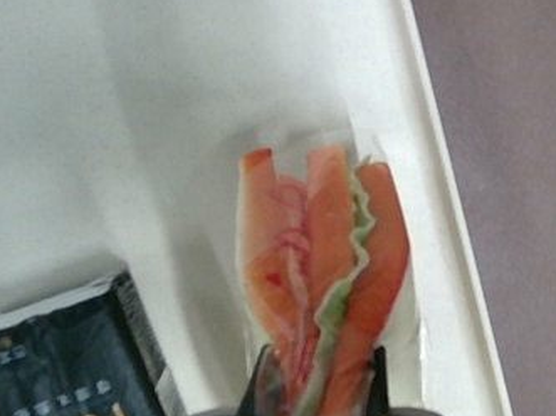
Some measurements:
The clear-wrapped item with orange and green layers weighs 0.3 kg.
### What distance separates the sandwich at (319,270) from the camera?
Around 0.163 meters

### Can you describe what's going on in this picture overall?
A clear-wrapped item that looks like a sandwich, with orange, pink and green layers, sits at the gripper's dark tips over a white surface. A dark packet with pale printing is partly visible at the lower left. A brownish-purple surface shows beyond the white edge on the right.

### Where along the depth axis is the black box at (68,373), counting from the camera?
Around 0.225 meters

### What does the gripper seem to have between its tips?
A clear-wrapped, sandwich-like item

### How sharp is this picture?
It is rather soft and slightly blurry, so the small printing is hard to read.

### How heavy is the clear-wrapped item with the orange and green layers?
0.3 kg

